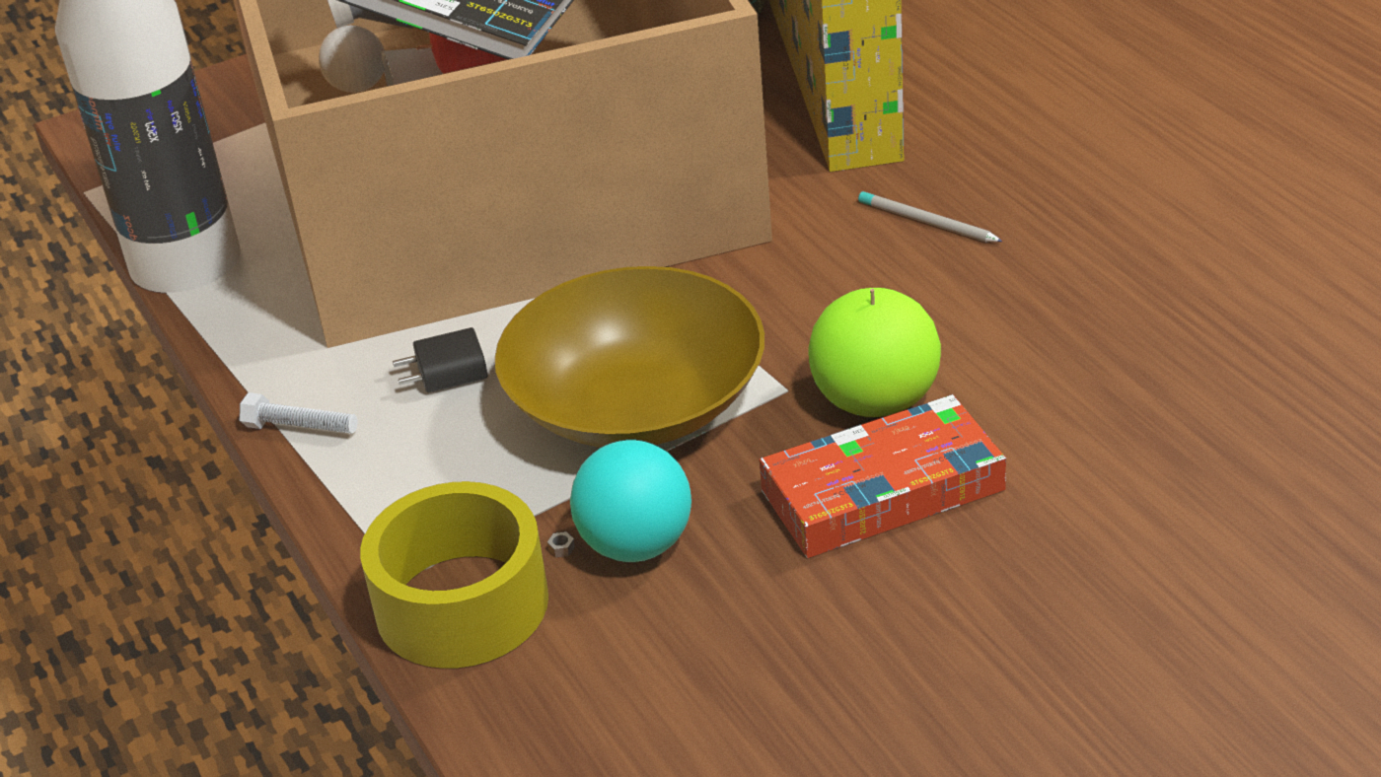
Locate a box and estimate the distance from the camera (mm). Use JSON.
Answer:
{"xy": [882, 475], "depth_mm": 1162}

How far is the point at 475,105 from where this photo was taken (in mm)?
1263

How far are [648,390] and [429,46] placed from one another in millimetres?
313

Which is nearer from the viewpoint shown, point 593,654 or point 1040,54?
point 593,654

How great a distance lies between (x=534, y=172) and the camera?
1.30m

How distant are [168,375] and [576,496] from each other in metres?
1.52

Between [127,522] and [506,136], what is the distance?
1.22m

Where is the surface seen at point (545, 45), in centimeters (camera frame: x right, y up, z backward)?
(-11.2, 26.4, -161.0)

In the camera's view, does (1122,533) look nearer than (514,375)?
Yes

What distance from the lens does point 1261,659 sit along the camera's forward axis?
1.07 meters

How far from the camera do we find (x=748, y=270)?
1.37 m

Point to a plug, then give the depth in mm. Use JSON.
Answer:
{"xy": [446, 361], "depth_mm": 1282}

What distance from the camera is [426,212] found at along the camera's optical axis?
129.7 cm

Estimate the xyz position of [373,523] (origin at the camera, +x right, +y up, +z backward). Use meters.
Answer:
(-0.171, -0.073, -1.130)

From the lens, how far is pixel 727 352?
4.168ft

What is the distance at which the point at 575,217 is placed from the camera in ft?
4.37

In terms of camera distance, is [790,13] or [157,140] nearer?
[157,140]

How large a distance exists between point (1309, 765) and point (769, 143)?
0.64m

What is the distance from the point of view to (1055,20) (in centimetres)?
158.5
